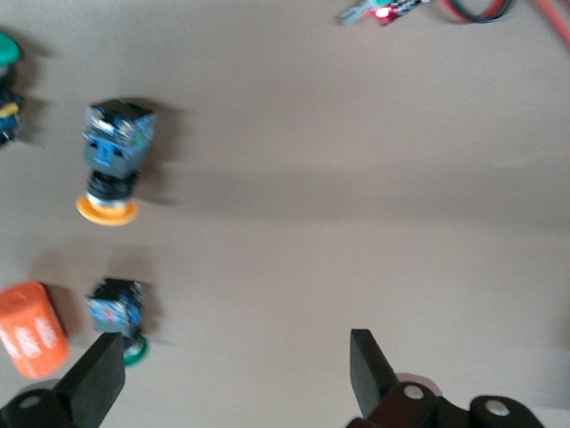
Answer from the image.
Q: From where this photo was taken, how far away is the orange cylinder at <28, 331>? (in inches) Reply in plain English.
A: In this image, the depth of the orange cylinder at <28, 331> is roughly 13.5 in.
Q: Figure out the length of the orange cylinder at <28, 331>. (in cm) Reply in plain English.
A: The longest side of the orange cylinder at <28, 331> is approximately 9.3 cm.
